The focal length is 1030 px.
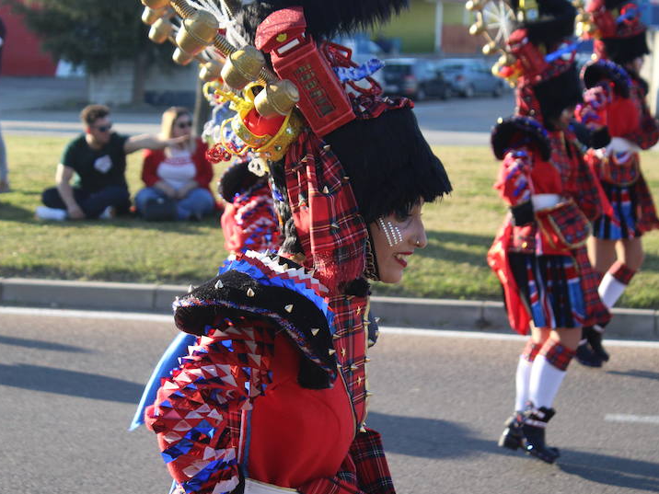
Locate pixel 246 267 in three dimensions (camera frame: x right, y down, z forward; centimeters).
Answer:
(-18, 4, 222)

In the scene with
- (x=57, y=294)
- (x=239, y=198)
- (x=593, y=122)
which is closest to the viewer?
(x=239, y=198)

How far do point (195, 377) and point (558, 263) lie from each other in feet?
9.87

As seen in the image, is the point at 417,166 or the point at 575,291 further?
the point at 575,291

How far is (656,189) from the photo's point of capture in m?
11.6

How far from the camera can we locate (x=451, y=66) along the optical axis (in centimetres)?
3178

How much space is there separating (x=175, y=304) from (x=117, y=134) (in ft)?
27.2

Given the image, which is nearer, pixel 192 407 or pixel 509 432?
pixel 192 407

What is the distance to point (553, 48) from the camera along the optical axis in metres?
5.11

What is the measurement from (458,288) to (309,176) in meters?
5.24

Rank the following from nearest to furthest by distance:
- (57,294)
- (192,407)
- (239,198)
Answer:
(192,407) < (239,198) < (57,294)

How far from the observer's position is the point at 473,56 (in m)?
45.2

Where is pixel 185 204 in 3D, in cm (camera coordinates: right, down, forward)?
(-135, -40, 970)

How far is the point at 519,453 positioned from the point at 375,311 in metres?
2.32

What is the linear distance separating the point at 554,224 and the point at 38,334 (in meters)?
3.60

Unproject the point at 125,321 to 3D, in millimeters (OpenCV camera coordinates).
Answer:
(-1384, 506, 7022)

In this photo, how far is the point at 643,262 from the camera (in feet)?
26.8

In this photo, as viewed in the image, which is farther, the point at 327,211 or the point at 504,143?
the point at 504,143

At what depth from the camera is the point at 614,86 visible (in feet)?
21.1

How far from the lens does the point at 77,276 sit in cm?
782

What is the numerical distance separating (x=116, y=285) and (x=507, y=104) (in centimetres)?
2408

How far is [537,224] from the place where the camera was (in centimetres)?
476

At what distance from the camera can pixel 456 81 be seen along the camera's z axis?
1235 inches
